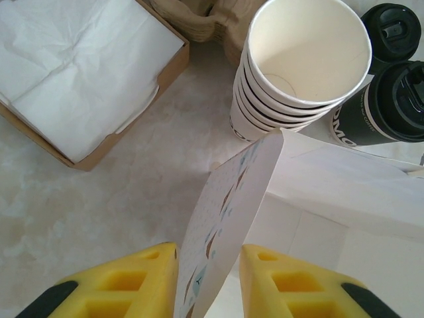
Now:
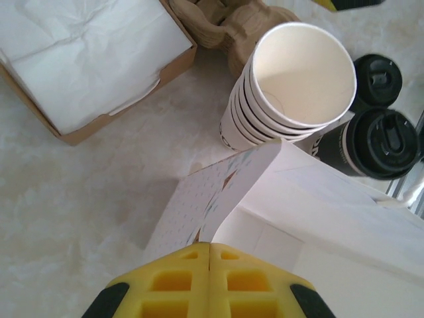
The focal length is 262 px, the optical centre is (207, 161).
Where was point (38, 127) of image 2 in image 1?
[52, 159]
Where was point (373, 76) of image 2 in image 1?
[386, 29]
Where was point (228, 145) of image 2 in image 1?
[243, 137]
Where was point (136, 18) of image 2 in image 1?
[122, 29]
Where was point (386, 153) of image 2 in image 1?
[418, 111]
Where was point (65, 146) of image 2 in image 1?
[81, 172]
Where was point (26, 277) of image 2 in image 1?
hidden
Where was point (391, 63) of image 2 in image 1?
[405, 9]
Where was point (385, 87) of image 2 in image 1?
[402, 38]
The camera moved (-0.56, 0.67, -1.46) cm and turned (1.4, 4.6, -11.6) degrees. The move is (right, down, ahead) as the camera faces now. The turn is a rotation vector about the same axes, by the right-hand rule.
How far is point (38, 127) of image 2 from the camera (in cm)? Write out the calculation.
Same point in image 1: (52, 159)
Lens distortion: small
With the camera's turn undone = (52, 159) rotated by (-1.4, -4.6, 11.6) degrees = (26, 130)
Parallax in x = 26 - 38 = -12 px
Pixels from centre = 26 - 207 = -181 px
Depth = (focal length * move right - pixels from centre * move ahead) / parallax = (262 * (-0.56) - (-181) * (-1.46)) / (-12) = (-146.72 - 264.26) / (-12) = -410.98 / (-12) = 34.2 cm
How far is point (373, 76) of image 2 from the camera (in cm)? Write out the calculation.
Same point in image 1: (386, 29)
Lens distortion: small
With the camera's turn undone = (386, 29) rotated by (-1.4, -4.6, 11.6) degrees = (376, 78)
Parallax in x = 376 - 373 = 3 px, too small to triangulate
Depth by eye ~ 38.9 cm
